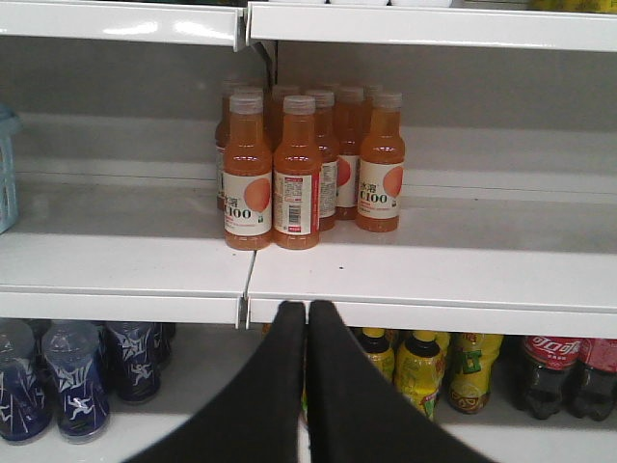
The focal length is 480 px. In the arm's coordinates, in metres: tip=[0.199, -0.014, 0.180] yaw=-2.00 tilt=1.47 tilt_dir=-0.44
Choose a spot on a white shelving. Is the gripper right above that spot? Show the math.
White shelving: at (37, 18)
Spot straight below the gripper: below the image
Gap right in the image: about -0.231 m
Gap up in the image: about 0.357 m
Image right, in the arm's axes = (cos(yaw), sin(yaw)) = (cos(-2.00), sin(-2.00)) = (-0.416, -0.909)
Image up, in the arm's axes = (-sin(yaw), cos(yaw)) = (0.909, -0.416)
Move = gap right * image right + gap up * image up = -0.231 * (-0.416, -0.909) + 0.357 * (0.909, -0.416) = (0.421, 0.061) m
Goal = tip + move = (0.199, -0.014) + (0.421, 0.061) = (0.620, 0.047) m
Distance to move = sqrt(0.421^2 + 0.061^2) = 0.425 m
Lined up (within 0.02 m)? 0.425 >= 0.02, so no
